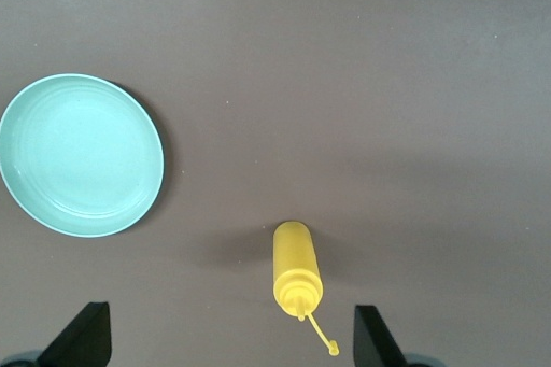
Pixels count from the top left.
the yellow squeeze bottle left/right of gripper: right
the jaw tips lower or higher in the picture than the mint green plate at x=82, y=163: lower
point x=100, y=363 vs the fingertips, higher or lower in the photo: lower
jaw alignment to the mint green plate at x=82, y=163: 0.208 m to the left, 0.018 m up
